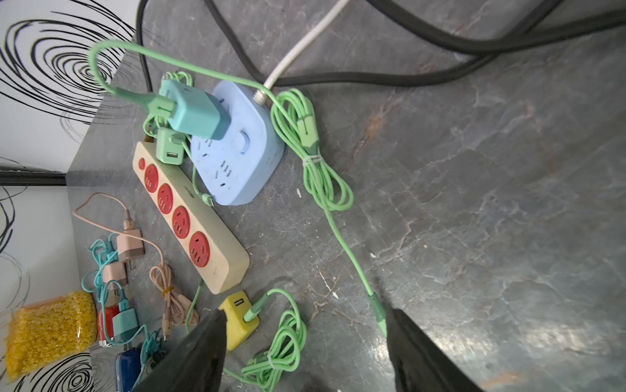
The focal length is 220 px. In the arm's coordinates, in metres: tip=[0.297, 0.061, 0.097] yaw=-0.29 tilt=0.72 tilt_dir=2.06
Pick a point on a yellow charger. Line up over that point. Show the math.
Yellow charger: at (235, 305)
Spot straight below the gripper: (368, 267)
Offset right in the picture ~ -0.136 m
Offset up in the picture ~ -0.054 m
Picture right, in the arm's axes = (cos(yaw), sin(yaw)) = (cos(-0.29), sin(-0.29)) = (0.958, -0.286)
Picture up, in the arm's axes = (-sin(yaw), cos(yaw)) = (0.286, 0.958)
Move = offset right * picture right + offset up * picture up = -0.136 * (0.958, -0.286) + (-0.054) * (0.286, 0.958) = (-0.146, -0.013) m
New position = tip + move = (0.297, 0.061) + (-0.146, -0.013) = (0.151, 0.048) m
Distance to move = sqrt((-0.146)**2 + (-0.013)**2) = 0.147 m
Lined up to begin with (within 0.02 m)? 0.147 >= 0.02, so no
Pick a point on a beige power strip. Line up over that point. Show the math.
Beige power strip: at (220, 259)
Spot straight below the gripper: (368, 267)
Offset right in the picture ~ -0.146 m
Offset up in the picture ~ -0.008 m, ignoring height (the point only appears above the landing spot because of the viewpoint)
Picture right, in the arm's axes = (cos(yaw), sin(yaw)) = (cos(-0.29), sin(-0.29)) = (0.958, -0.286)
Picture up, in the arm's axes = (-sin(yaw), cos(yaw)) = (0.286, 0.958)
Move = offset right * picture right + offset up * picture up = -0.146 * (0.958, -0.286) + (-0.008) * (0.286, 0.958) = (-0.142, 0.034) m
New position = tip + move = (0.297, 0.061) + (-0.142, 0.034) = (0.155, 0.095) m
Distance to move = sqrt((-0.142)**2 + 0.034**2) = 0.146 m
Lined up to begin with (within 0.02 m)? 0.146 >= 0.02, so no
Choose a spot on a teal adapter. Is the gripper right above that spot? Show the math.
Teal adapter: at (199, 117)
Spot straight below the gripper: (368, 267)
Offset right in the picture ~ -0.122 m
Offset up in the picture ~ 0.113 m
Picture right, in the arm's axes = (cos(yaw), sin(yaw)) = (cos(-0.29), sin(-0.29)) = (0.958, -0.286)
Picture up, in the arm's axes = (-sin(yaw), cos(yaw)) = (0.286, 0.958)
Move = offset right * picture right + offset up * picture up = -0.122 * (0.958, -0.286) + 0.113 * (0.286, 0.958) = (-0.085, 0.143) m
New position = tip + move = (0.297, 0.061) + (-0.085, 0.143) = (0.212, 0.204) m
Distance to move = sqrt((-0.085)**2 + 0.143**2) = 0.166 m
Lined up (within 0.02 m)? 0.166 >= 0.02, so no
